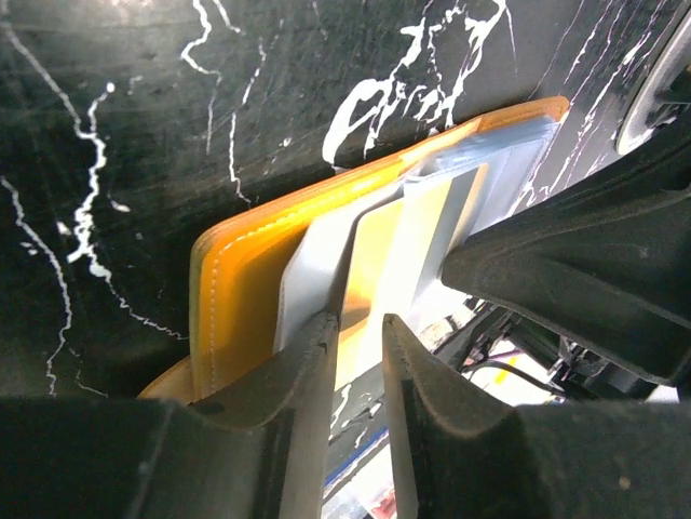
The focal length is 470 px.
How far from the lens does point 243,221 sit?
90mm

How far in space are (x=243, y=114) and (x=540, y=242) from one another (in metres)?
0.106

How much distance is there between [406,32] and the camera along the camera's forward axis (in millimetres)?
97

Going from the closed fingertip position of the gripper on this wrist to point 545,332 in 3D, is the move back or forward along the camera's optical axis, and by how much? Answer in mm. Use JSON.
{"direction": "forward", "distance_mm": 285}

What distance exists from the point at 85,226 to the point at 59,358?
28 millimetres

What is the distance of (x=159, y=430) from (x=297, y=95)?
0.068 metres

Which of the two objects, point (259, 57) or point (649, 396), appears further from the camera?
point (649, 396)

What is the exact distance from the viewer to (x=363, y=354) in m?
0.173

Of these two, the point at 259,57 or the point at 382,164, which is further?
the point at 382,164

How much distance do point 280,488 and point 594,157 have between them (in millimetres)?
324

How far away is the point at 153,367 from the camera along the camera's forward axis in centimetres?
10.6

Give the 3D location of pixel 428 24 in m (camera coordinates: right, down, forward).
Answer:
(0.018, -0.051, 0.101)

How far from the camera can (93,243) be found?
0.075 metres

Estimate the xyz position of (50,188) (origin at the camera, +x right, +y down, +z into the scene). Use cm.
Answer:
(-4.0, -1.0, 6.5)

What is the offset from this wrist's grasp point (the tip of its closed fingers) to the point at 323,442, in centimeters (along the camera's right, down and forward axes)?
(-0.9, 2.7, -3.2)

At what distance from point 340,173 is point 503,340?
39.7 centimetres

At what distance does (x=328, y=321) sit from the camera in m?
0.128

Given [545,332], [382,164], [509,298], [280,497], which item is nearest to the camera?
[280,497]

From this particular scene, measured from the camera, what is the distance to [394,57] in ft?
0.326

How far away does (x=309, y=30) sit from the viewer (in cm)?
8.0

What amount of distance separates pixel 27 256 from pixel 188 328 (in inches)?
1.68

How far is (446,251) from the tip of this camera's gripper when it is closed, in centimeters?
4.2

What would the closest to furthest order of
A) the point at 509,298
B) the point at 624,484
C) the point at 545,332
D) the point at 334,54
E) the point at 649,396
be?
the point at 624,484 → the point at 334,54 → the point at 509,298 → the point at 649,396 → the point at 545,332

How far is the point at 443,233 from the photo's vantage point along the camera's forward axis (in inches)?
5.98

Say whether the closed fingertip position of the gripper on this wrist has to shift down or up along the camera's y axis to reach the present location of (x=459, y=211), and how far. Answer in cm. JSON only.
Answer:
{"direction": "up", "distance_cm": 3.5}

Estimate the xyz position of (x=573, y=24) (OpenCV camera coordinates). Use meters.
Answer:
(0.077, -0.079, 0.154)

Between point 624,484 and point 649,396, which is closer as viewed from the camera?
point 624,484
